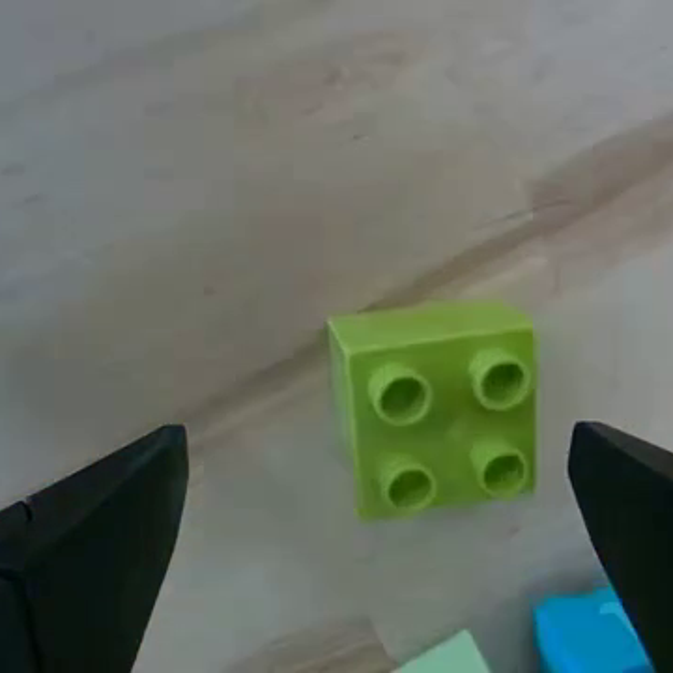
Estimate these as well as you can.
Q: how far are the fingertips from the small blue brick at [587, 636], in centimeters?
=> Around 6 centimeters to the small blue brick at [587, 636].
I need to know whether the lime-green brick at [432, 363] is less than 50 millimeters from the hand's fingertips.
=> yes
